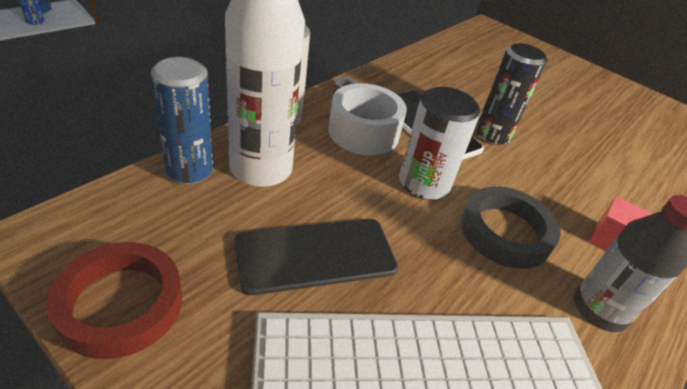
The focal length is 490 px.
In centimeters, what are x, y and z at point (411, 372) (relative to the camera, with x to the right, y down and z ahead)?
(5.6, 14.8, 40.8)

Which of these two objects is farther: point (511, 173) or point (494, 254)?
point (511, 173)

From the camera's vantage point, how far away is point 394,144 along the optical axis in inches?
25.79

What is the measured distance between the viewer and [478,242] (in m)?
0.54

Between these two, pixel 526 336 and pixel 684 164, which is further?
pixel 684 164

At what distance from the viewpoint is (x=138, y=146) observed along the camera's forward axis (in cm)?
151.8

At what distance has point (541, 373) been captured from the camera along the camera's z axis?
42.4 centimetres

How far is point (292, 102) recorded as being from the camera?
0.52 metres

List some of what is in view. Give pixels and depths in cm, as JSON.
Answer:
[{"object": "can", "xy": [183, 118], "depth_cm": 49.3}]

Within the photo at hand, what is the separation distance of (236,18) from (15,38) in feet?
6.19

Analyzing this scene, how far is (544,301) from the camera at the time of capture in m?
0.50

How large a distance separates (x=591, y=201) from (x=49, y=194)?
4.302 feet

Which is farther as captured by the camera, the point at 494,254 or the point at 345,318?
the point at 494,254

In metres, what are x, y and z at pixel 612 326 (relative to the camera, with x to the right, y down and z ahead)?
(0.264, 0.129, 0.481)

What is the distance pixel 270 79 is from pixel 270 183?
13.8cm

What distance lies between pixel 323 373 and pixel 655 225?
1.014 feet

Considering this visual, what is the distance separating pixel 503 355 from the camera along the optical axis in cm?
43.5

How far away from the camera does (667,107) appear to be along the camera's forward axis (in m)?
0.86
